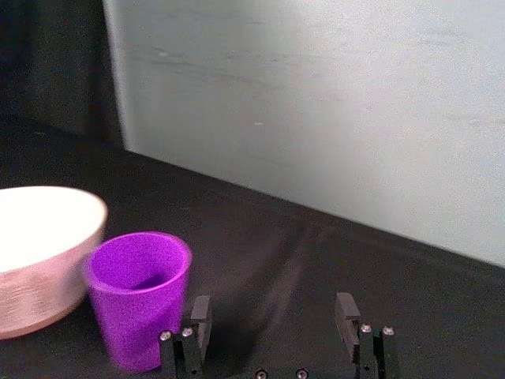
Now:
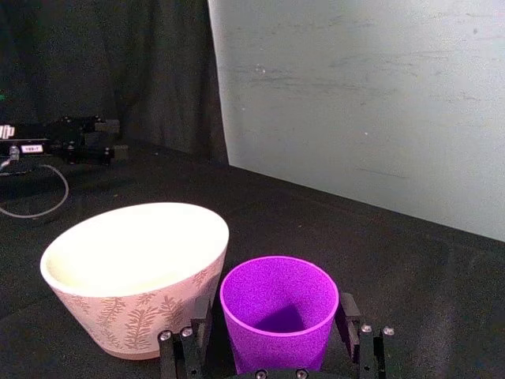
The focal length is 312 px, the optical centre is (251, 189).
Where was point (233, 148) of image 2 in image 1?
[132, 130]
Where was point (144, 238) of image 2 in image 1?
[15, 222]
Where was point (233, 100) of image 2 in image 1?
[132, 80]
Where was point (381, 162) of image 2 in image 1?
[270, 150]
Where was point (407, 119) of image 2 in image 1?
[291, 114]
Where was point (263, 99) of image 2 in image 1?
[162, 82]
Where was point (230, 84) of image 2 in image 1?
[128, 64]
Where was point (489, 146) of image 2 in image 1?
[351, 141]
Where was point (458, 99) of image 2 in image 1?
[329, 99]
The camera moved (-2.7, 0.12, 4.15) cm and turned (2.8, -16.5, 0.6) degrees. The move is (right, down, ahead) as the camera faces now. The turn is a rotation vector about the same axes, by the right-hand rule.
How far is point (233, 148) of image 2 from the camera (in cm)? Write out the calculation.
Same point in image 1: (132, 130)
Lens distortion: small
Without the rotation = (132, 130) rotated by (-2.8, 16.5, -0.6) degrees = (227, 150)
Parallax in x = 227 - 233 = -6 px, too small to triangulate
Depth by eye ≈ 105.6 cm
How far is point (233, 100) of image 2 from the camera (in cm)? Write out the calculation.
Same point in image 1: (132, 80)
Lens distortion: small
Without the rotation = (132, 80) rotated by (-2.8, 16.5, -0.6) degrees = (227, 104)
Parallax in x = 227 - 233 = -6 px, too small to triangulate
Depth by eye ≈ 98.9 cm
